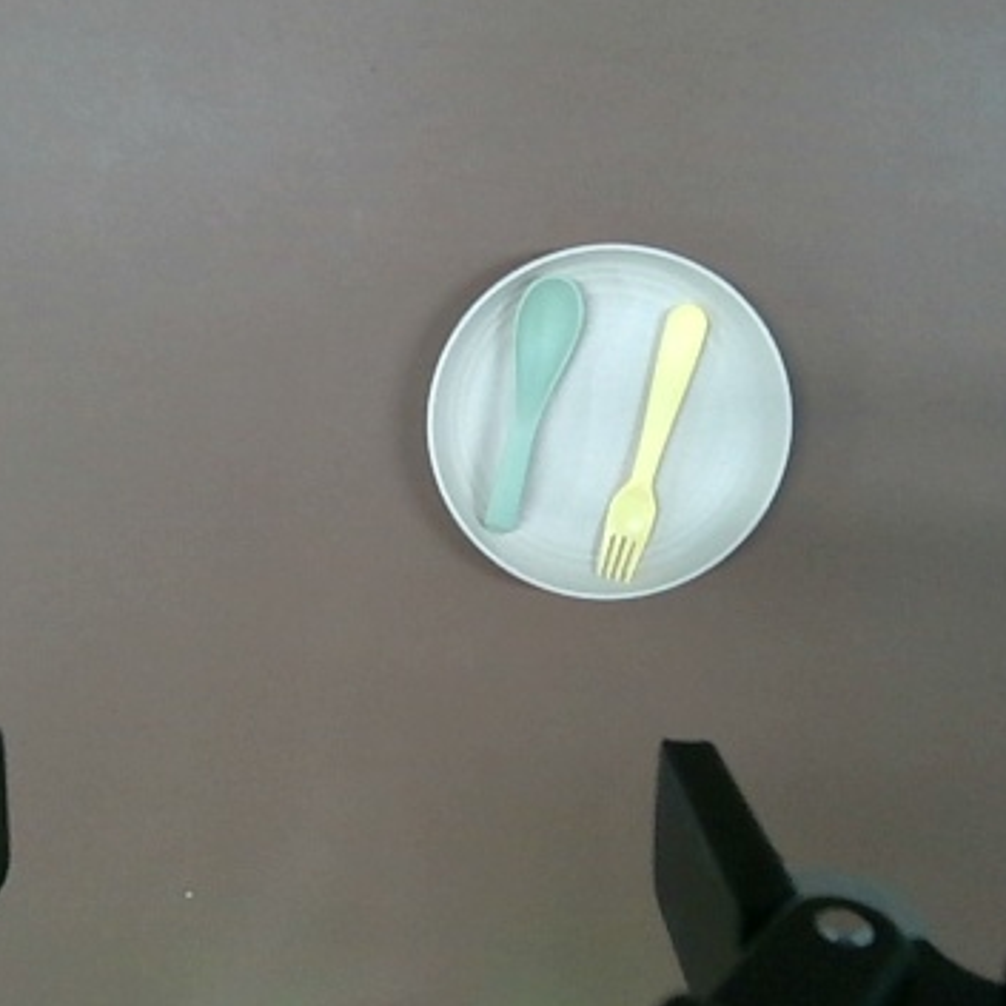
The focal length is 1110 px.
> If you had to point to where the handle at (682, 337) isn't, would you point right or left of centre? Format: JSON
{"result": "left"}
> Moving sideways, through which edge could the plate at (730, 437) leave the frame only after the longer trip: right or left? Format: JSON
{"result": "left"}
